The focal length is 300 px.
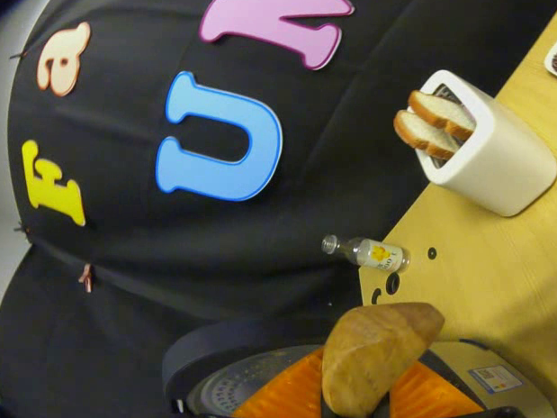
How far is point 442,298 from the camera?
417 mm

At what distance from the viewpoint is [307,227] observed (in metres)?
0.76

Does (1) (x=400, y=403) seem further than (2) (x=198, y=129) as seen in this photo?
No

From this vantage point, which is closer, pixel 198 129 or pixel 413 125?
pixel 413 125

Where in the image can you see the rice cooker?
(493, 378)

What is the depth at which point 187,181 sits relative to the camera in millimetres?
697

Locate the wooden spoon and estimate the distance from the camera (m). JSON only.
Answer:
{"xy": [374, 353], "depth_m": 0.076}

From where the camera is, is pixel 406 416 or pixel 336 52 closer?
pixel 406 416

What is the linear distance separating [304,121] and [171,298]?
2.431 ft

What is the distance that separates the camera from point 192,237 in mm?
805

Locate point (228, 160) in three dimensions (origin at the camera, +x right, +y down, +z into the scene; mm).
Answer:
(-120, -125, 657)

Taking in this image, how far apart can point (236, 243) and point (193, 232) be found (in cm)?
13.2

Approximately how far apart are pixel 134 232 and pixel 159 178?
0.806ft

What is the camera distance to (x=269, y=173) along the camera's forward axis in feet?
2.18

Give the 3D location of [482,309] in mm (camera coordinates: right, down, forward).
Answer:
(288, 169, 317)

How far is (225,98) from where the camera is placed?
1.869ft

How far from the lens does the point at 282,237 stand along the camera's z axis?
2.538 ft

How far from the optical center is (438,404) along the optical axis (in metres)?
0.06

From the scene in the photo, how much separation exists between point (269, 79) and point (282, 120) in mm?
104
